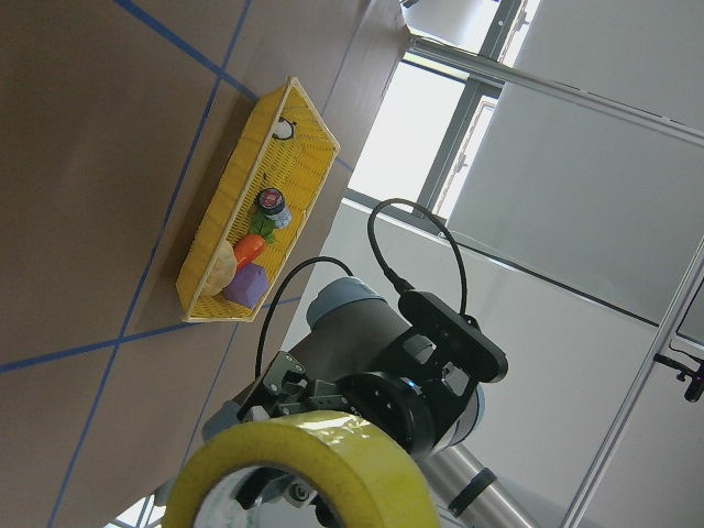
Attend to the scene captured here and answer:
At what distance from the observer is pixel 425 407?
355 millimetres

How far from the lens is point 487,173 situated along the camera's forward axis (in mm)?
2682

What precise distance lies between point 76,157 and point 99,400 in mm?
389

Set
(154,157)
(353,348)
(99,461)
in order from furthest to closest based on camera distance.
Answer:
(99,461) > (154,157) > (353,348)

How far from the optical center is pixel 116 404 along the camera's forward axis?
0.784 metres

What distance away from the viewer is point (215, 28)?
0.631 meters

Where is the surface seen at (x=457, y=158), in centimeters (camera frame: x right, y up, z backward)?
(58.9, 60.1, -286.3)

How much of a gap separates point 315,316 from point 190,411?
0.702 meters

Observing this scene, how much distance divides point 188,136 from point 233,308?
0.375 m

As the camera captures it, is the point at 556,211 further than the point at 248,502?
Yes

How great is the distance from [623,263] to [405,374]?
2.509 m

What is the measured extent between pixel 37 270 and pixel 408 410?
0.423 metres

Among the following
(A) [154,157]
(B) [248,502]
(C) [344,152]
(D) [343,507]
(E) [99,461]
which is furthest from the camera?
(C) [344,152]

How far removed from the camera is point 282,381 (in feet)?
1.010

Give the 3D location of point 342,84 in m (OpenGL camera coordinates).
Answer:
(-0.020, 0.391, -1.097)

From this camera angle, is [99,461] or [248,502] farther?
[99,461]

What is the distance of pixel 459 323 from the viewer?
348mm

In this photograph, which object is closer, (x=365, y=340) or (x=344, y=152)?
(x=365, y=340)

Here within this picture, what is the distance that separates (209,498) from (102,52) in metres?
0.445

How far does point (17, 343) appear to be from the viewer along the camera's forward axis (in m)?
0.544

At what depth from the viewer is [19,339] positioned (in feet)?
1.789

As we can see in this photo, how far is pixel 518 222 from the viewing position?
2643mm

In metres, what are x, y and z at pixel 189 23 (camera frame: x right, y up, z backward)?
(-0.187, 0.279, -0.587)
